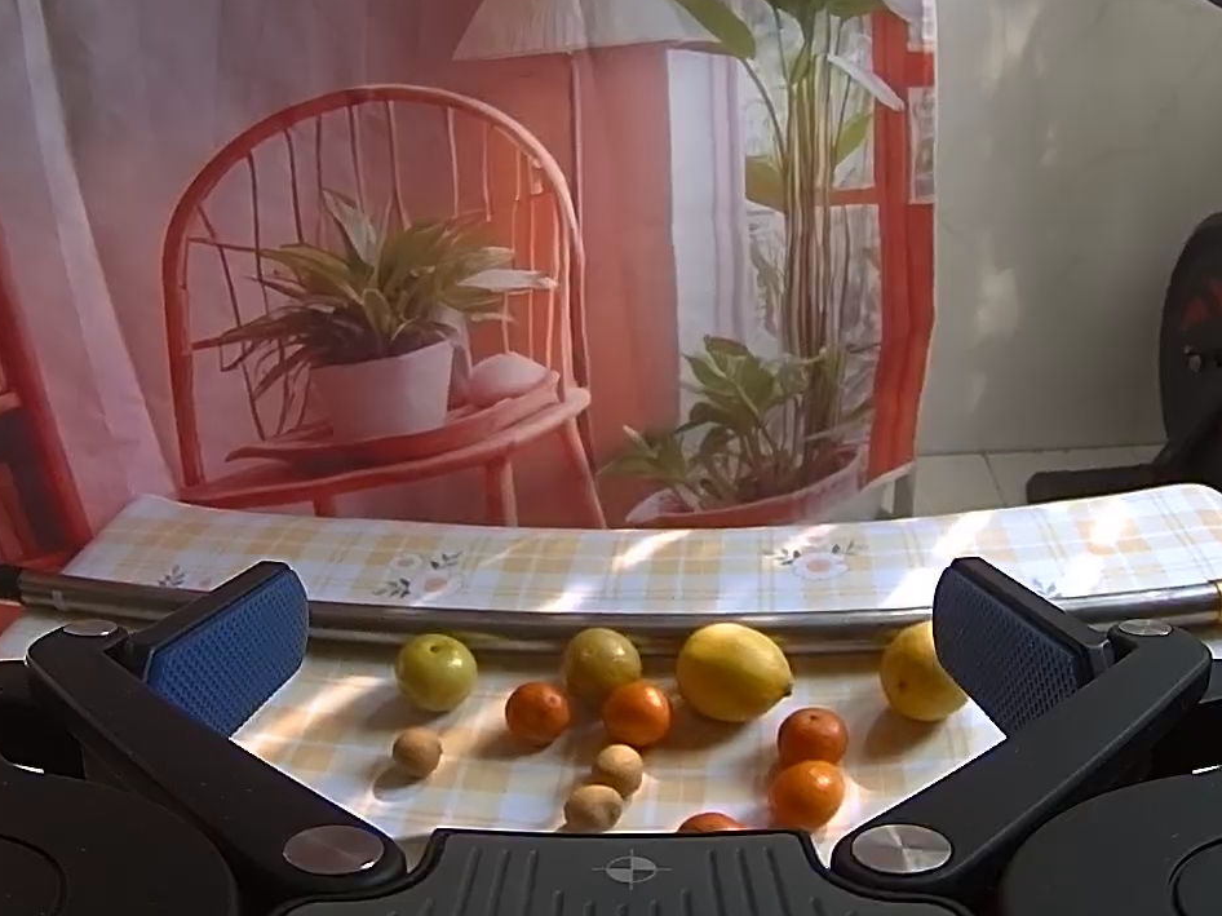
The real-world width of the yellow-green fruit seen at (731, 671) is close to 5.7 centimetres.
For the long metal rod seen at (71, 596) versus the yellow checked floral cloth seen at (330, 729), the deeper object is the long metal rod.
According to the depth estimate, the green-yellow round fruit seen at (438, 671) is 51.7 centimetres from the camera.
